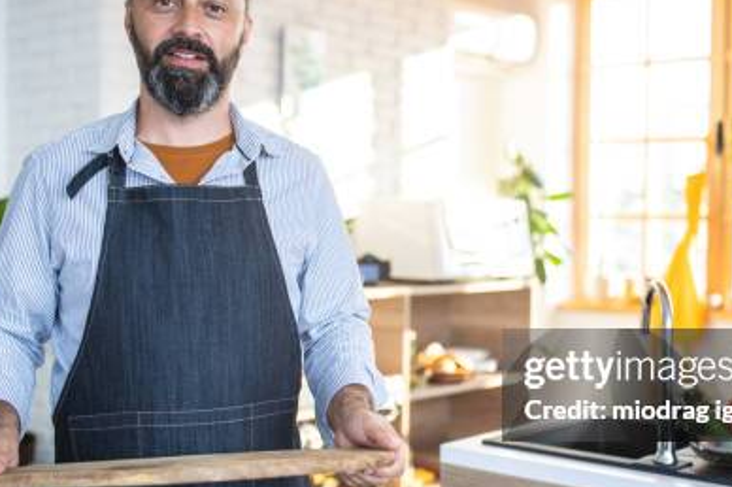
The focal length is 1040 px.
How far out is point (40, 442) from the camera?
3891 mm

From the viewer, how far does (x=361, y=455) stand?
149 centimetres

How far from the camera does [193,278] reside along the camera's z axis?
1.77m

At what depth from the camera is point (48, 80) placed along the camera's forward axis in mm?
3878

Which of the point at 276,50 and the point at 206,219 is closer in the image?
the point at 206,219

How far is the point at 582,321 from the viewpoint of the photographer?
646 cm

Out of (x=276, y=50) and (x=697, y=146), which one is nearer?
(x=276, y=50)

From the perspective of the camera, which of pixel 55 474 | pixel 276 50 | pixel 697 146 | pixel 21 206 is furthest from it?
pixel 697 146

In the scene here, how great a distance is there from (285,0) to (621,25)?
288 centimetres

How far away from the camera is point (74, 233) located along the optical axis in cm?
176

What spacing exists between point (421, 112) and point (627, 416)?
2.98m

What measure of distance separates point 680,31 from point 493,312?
2588mm

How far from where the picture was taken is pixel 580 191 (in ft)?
21.8

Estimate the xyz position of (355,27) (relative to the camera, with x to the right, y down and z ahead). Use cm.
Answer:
(-5, -97, 468)

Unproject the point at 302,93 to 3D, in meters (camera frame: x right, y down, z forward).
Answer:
(-0.26, -0.63, 4.39)

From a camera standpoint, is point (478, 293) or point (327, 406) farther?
point (478, 293)

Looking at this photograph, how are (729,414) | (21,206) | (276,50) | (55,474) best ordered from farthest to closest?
(276,50) > (729,414) > (21,206) > (55,474)

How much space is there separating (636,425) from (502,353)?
216 cm

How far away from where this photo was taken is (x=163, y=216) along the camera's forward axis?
70.3 inches

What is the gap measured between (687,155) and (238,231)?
4.88 metres

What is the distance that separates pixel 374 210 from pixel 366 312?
8.11 feet

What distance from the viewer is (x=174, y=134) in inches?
73.6

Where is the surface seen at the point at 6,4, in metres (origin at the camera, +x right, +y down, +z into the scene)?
(-1.37, -0.91, 4.03)
